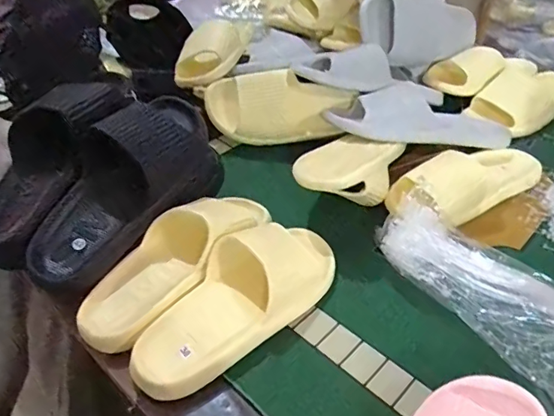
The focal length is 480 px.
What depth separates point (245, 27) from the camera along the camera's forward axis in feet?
2.825

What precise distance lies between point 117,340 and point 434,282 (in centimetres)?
32.5

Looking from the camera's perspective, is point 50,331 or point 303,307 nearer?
point 303,307

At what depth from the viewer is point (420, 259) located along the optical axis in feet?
1.713

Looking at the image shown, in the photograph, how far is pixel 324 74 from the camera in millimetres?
755

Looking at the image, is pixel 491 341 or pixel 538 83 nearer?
pixel 491 341

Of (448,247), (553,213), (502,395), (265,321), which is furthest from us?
(553,213)

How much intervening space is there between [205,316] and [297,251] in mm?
120

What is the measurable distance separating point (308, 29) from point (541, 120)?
0.464 m

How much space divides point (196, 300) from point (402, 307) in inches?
8.88

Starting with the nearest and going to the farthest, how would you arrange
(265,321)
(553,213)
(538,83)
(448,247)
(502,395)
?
1. (502,395)
2. (265,321)
3. (448,247)
4. (553,213)
5. (538,83)

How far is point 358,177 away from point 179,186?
23.6 cm

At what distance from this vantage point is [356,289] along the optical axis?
0.538 m

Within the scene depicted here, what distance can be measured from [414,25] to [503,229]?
1.272 feet

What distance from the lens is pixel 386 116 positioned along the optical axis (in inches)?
27.50

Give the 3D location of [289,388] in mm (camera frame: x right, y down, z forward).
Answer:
(12, 170, 450)

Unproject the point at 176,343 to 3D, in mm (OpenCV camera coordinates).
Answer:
(-95, 130, 462)

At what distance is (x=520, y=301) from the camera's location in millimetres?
485

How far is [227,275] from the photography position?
53.4 centimetres

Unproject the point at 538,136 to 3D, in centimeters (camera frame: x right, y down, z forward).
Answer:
(43.4, -11.8, 78.4)

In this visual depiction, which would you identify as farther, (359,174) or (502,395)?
(359,174)

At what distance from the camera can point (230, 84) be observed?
2.477 feet

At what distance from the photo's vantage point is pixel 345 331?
49.3 cm
